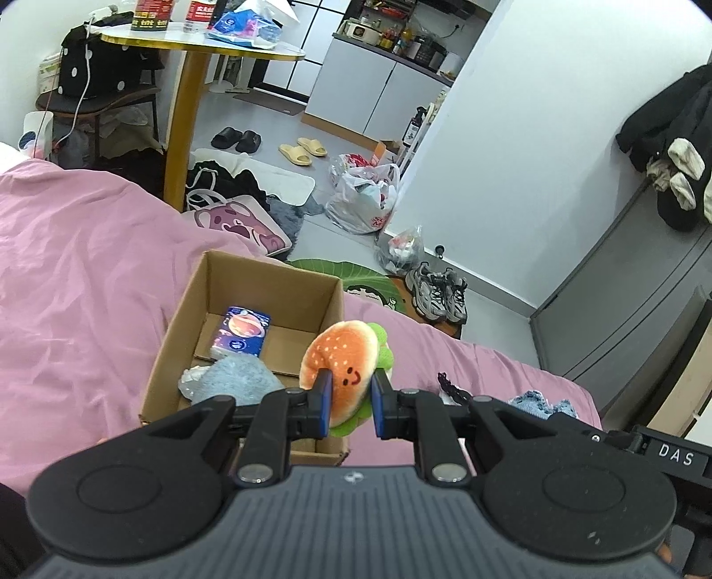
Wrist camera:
Operator: camera to the yellow-legged round table @ column 192, row 49 distance pls
Robot: 17.1 inches.
Operator: For this image, determine the depth of the pink bedspread @ column 80, row 285.
Robot: 12.3 inches.
Operator: I'm trying to figure out how much farther back the spot at column 400, row 221 is than the pink cushion @ column 243, row 223. Any idea?
Robot: 13.9 inches.
Operator: Say how far the open cardboard box @ column 223, row 285 is from the plush hamburger @ column 343, row 363.
Robot: 10.3 inches.
Operator: The fluffy light-blue cloth @ column 234, row 381 to the pink bedspread @ column 80, row 285, how far?
Robot: 10.6 inches.
Operator: Depth reading at the fluffy light-blue cloth @ column 234, row 381?
Robot: 9.7 inches.
Operator: Measure the blue tissue pack @ column 243, row 332 to the pink cushion @ column 243, row 223, straight line.
Robot: 32.1 inches.
